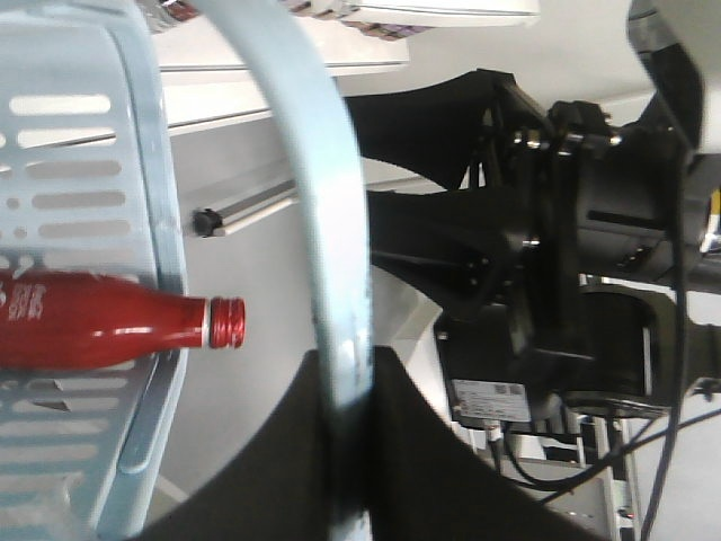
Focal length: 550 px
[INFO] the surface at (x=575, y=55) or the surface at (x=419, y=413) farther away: The surface at (x=575, y=55)
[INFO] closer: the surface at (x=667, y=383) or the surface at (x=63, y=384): The surface at (x=63, y=384)
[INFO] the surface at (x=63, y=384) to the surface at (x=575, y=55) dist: 137.0cm
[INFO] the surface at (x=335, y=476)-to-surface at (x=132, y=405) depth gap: 18.3cm
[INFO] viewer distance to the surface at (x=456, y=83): 25.6cm
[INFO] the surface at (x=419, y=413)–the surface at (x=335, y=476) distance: 1.8cm
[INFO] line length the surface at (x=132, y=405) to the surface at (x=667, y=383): 31.4cm
